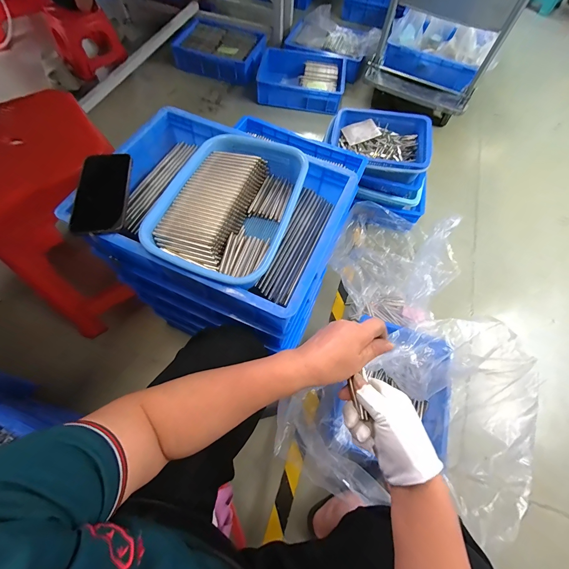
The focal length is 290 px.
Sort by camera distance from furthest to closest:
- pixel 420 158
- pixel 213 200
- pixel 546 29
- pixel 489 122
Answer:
pixel 546 29 → pixel 489 122 → pixel 420 158 → pixel 213 200

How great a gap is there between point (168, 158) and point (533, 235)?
1.387 metres

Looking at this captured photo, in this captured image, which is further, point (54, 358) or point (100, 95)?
point (100, 95)

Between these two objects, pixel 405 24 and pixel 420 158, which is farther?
pixel 405 24

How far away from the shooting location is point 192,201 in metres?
0.489

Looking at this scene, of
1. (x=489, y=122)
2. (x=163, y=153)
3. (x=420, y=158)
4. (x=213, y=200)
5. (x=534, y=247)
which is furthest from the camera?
(x=489, y=122)

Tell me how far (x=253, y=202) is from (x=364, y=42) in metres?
1.457

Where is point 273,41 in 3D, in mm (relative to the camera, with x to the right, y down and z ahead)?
(-59, -1313, 1559)

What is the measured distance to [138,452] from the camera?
0.962 ft

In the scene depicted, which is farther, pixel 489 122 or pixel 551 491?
pixel 489 122

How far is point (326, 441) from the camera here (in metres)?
0.686

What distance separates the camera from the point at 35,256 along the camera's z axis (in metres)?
0.623

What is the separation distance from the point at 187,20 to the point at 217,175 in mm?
1562

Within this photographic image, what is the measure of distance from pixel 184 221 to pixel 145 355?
1.834 feet

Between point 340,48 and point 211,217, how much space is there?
4.965 feet

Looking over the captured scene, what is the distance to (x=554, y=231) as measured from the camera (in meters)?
1.177

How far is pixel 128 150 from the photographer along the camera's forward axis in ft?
1.694

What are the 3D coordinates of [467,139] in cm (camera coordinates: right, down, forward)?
(87.5, -69.3, 138.2)

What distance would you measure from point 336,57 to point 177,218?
4.884ft

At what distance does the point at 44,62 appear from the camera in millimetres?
1376

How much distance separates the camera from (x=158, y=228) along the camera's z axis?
442 mm

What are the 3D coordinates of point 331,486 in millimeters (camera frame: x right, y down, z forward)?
(111, 479, 683)

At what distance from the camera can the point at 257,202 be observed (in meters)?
0.538
